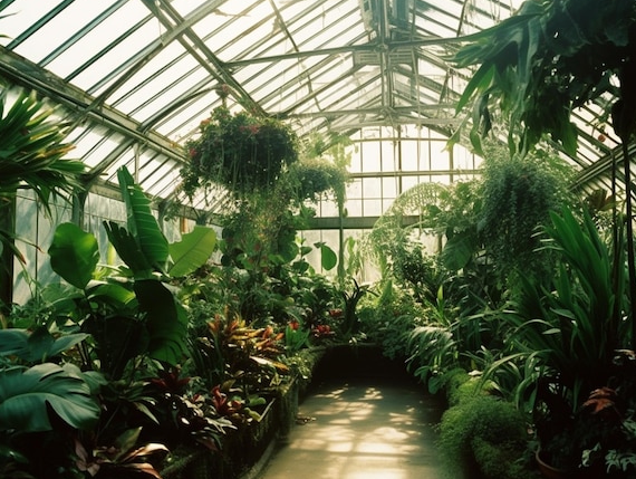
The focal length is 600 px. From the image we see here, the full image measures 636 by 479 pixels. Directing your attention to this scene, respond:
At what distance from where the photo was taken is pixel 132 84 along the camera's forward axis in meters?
7.70

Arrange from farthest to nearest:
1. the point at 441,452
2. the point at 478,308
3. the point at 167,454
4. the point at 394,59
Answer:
the point at 394,59 > the point at 478,308 > the point at 441,452 > the point at 167,454

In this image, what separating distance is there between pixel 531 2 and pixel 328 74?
8962mm

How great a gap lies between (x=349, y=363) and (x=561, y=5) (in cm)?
689

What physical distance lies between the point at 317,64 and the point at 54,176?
25.5ft

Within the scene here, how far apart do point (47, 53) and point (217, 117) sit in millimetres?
2307

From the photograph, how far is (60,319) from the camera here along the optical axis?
3471 mm

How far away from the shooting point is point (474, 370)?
5130mm

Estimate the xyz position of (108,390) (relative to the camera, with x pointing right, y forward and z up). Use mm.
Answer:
(-1032, 2976, -743)

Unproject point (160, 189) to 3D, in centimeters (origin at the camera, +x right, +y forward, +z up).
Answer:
(-294, 1126, 93)

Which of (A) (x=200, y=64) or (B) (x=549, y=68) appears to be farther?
(A) (x=200, y=64)

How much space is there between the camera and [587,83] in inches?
87.7

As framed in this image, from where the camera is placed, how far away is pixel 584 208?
2852 millimetres

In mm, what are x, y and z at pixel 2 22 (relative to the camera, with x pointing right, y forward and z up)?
(-2851, 5504, 1958)

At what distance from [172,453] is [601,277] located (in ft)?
7.32

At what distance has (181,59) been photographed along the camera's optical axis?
25.8 feet

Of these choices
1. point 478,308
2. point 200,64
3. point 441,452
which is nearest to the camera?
point 441,452

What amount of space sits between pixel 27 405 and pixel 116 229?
4.07 feet

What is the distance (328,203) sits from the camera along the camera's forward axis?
48.6 feet

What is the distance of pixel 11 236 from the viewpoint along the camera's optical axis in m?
2.86

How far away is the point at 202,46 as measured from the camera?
25.3ft

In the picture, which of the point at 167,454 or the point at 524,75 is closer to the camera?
the point at 524,75

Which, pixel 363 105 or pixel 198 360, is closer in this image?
pixel 198 360
